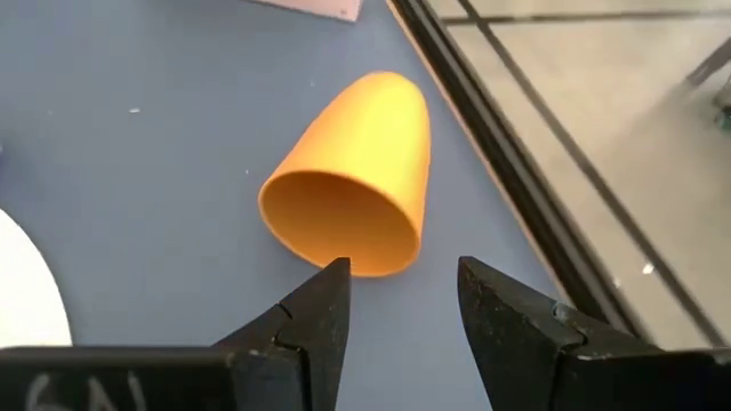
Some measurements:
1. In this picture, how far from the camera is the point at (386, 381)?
About 17.6 centimeters.
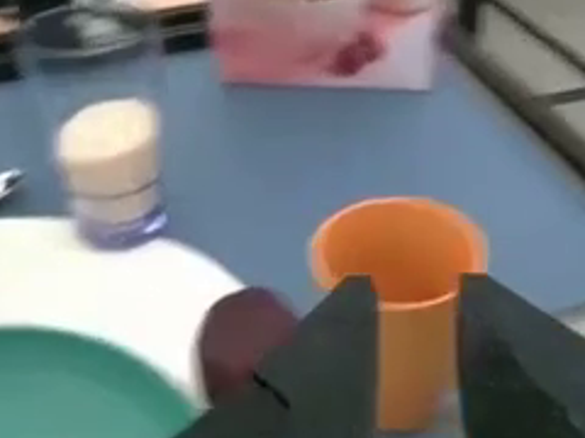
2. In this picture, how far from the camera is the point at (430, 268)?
About 39.0 centimeters.
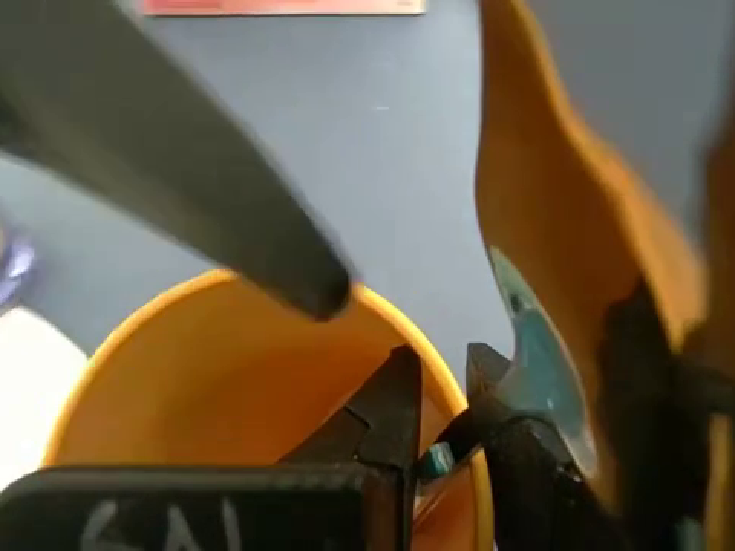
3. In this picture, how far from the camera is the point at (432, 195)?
About 24.3 centimeters.
